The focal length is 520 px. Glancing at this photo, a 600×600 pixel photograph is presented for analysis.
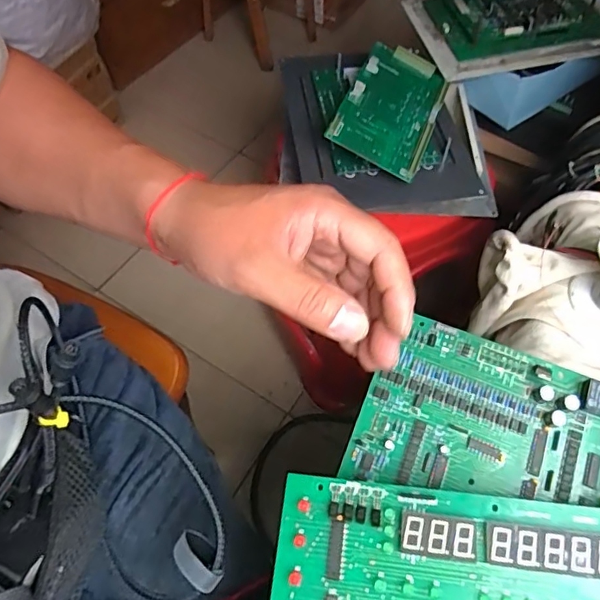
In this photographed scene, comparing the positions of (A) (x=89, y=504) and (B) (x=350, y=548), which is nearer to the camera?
(B) (x=350, y=548)

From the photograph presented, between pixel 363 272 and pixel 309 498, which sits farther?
pixel 309 498

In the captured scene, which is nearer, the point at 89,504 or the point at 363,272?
the point at 363,272

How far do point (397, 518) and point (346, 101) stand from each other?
1.584ft

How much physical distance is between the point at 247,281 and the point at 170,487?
0.868ft

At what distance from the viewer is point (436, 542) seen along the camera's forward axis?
286mm

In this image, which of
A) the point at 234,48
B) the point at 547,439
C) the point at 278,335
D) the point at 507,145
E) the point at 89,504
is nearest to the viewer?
the point at 547,439

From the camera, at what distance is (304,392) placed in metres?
1.049

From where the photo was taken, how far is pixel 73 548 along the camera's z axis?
35.5 centimetres

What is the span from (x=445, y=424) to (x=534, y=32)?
0.630 m

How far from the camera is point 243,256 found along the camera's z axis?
0.255 m

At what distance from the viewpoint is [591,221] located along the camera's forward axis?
44.1 cm

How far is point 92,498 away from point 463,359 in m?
0.257

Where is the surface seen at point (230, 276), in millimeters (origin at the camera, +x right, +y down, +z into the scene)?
(-33, -13, 259)

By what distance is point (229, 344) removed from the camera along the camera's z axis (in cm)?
110.9

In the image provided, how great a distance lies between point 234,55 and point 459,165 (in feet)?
3.779

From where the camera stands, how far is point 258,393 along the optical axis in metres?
1.065

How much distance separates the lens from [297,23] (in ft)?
5.077

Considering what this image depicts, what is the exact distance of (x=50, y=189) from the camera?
0.335m

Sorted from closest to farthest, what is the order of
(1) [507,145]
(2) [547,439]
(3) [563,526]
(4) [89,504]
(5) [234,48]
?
(3) [563,526] → (2) [547,439] → (4) [89,504] → (1) [507,145] → (5) [234,48]

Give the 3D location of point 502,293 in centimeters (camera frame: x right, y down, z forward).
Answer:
(17.8, -0.7, 44.6)

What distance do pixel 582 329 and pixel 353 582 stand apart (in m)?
0.243

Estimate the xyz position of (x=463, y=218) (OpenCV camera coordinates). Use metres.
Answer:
(0.230, -0.116, 0.702)
